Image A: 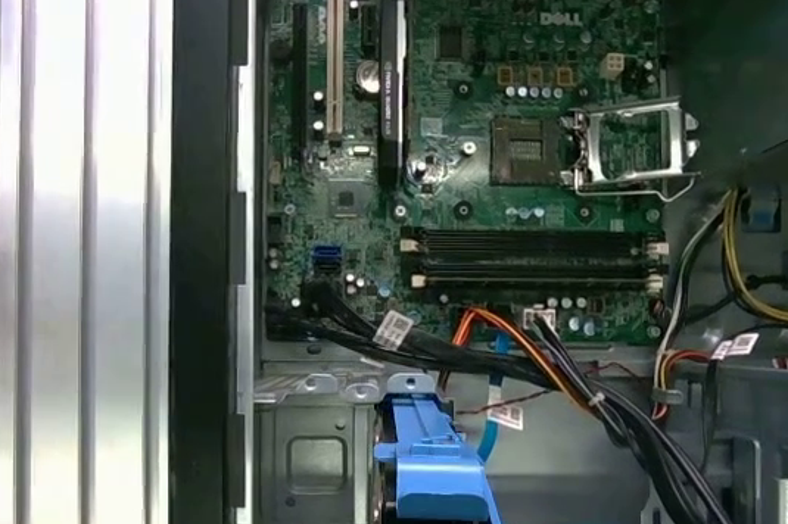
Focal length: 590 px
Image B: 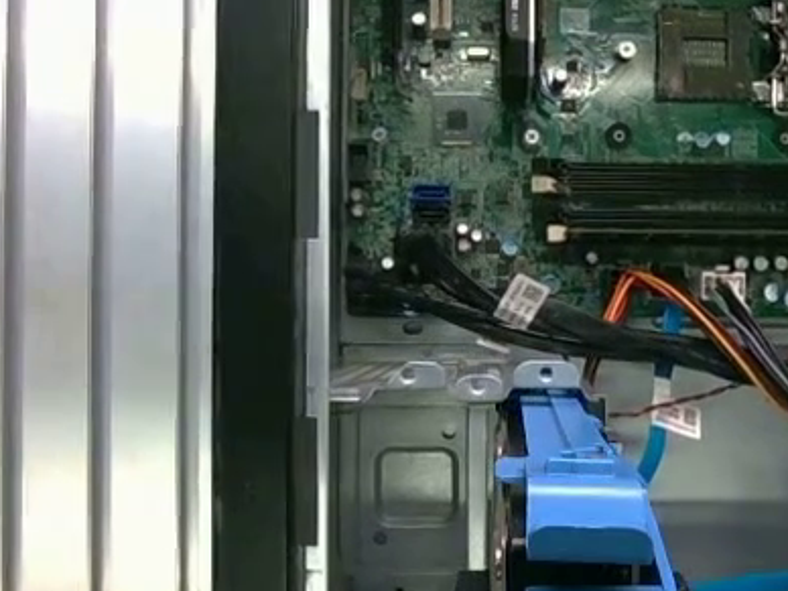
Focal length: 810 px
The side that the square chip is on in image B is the right.
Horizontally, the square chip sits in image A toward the right.
